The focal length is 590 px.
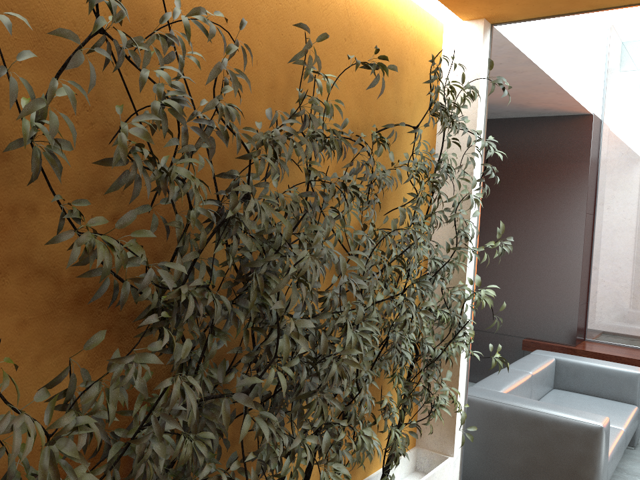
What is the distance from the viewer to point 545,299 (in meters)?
6.33

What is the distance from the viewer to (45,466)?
112cm

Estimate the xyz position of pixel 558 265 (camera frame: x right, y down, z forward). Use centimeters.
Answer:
(250, 26, 626)

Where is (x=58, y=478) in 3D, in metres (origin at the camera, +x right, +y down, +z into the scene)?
(-0.50, 0.46, 1.14)

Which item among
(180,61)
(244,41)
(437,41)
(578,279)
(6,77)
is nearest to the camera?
(6,77)

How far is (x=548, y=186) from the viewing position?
632 cm

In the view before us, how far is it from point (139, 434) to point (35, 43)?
1039mm

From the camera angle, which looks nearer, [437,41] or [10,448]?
[10,448]

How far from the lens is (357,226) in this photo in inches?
116

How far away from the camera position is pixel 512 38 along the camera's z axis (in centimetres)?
389

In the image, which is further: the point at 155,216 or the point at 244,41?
the point at 244,41

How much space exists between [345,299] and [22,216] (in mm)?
1006

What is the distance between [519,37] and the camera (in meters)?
4.00

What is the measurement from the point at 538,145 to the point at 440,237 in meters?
3.35

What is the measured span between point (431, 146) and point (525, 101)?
259cm

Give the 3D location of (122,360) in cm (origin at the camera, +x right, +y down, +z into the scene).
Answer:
(-44, 27, 130)

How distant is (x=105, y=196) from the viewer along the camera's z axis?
5.76 feet

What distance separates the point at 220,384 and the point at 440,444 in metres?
2.22

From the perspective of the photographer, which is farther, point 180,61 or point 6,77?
point 180,61

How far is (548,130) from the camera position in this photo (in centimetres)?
632

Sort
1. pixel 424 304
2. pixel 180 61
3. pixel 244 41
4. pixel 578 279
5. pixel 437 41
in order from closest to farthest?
1. pixel 180 61
2. pixel 244 41
3. pixel 424 304
4. pixel 437 41
5. pixel 578 279

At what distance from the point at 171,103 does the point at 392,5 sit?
6.14ft

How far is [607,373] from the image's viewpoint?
16.7 feet
